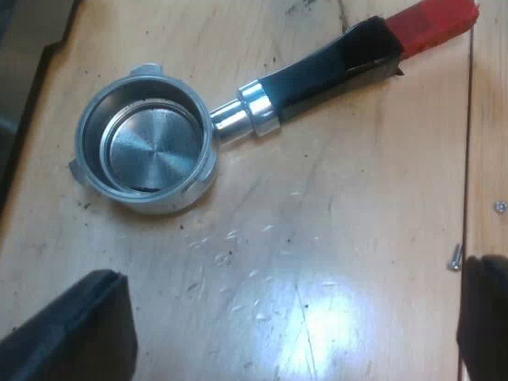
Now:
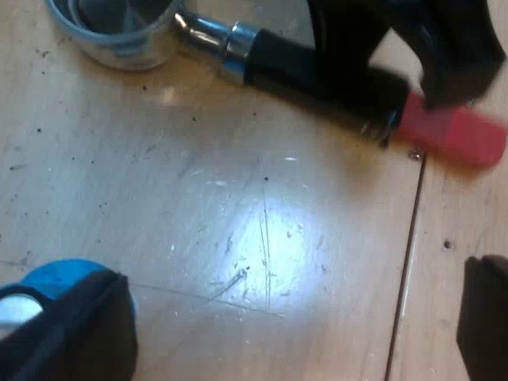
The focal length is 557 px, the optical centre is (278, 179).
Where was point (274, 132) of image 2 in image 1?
[310, 258]
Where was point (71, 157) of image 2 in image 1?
hidden
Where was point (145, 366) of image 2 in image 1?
out of view
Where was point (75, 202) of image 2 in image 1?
hidden
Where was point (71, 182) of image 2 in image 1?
hidden
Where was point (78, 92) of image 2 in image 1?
[120, 239]
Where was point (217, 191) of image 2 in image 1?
[259, 324]
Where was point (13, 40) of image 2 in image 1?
[56, 195]
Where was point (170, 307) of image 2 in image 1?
out of view
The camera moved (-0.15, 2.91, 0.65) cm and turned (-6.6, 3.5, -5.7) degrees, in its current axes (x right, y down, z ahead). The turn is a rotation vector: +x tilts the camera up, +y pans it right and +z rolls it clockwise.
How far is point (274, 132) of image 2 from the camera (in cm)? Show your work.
In image 1: (310, 258)
Lens distortion: small
Without the rotation = (310, 258) rotated by (6.6, -3.5, 5.7) degrees = (271, 194)
Disparity in y = 194 - 132 = 62 px
Pixels from centre = 194 - 179 = 15 px
Depth = (focal length · move down - pixels from centre · move ahead) / disparity = (557 · 2.91 - 15 · 0.65) / 62 = (1620.87 - 9.75) / 62 = 1611.12 / 62 = 26.0 cm
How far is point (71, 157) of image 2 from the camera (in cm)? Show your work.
In image 1: hidden, so can't triangulate
Depth by eye ≈ 24.7 cm
